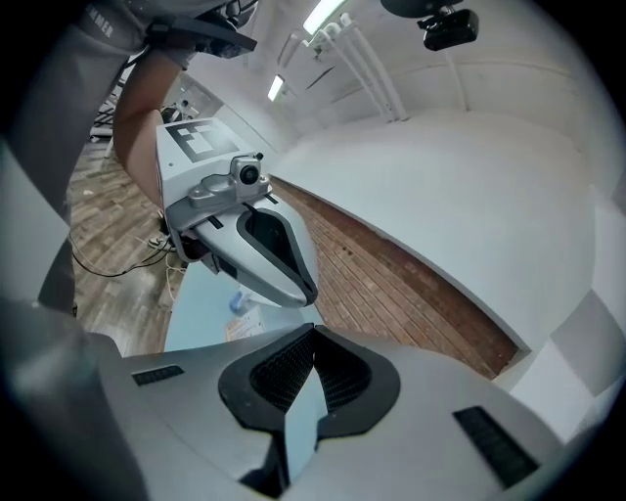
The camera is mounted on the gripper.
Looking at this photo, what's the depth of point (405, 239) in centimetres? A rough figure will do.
69 cm
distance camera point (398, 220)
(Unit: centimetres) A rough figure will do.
76 cm
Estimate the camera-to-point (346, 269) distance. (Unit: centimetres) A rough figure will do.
101 cm
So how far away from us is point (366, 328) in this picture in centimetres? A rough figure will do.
73 cm
